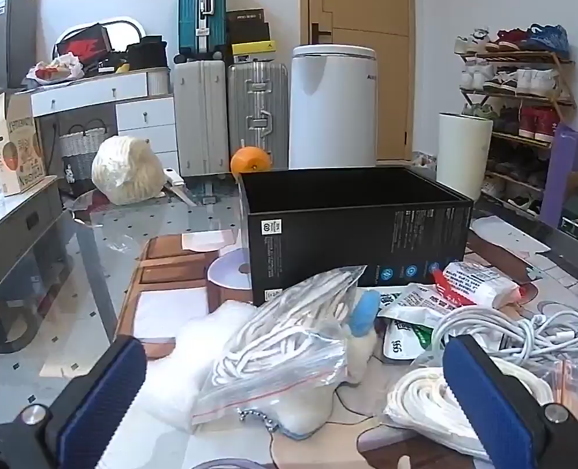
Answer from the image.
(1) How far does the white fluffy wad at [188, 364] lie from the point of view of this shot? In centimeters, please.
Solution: 17.0
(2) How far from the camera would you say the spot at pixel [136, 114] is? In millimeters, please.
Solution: 1793
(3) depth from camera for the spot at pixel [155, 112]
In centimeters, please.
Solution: 181.8
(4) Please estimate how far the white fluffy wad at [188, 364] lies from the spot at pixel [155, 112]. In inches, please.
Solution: 76.5
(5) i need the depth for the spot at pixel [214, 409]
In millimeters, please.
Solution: 143
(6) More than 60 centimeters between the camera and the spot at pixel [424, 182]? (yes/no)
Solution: No
